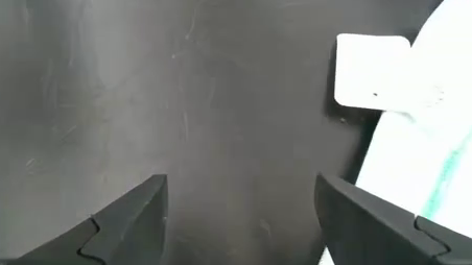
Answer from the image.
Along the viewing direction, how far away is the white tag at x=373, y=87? 16.4 centimetres.
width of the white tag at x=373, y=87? 3.3 centimetres.
